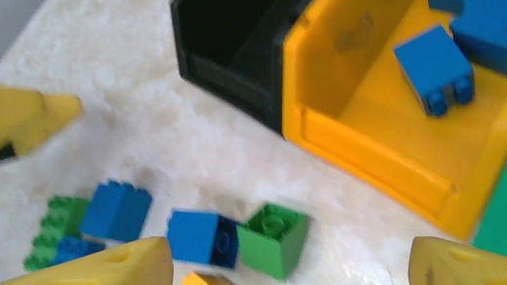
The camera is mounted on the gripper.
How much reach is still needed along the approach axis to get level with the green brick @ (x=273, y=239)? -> 10.5 cm
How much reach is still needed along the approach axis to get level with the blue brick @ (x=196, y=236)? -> 11.4 cm
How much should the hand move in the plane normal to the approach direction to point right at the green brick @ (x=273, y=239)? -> left 0.9 cm and down 9.7 cm
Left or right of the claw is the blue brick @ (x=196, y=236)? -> left
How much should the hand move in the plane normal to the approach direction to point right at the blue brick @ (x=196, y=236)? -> left 5.8 cm and down 10.3 cm
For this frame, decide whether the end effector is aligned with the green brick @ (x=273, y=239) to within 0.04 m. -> no
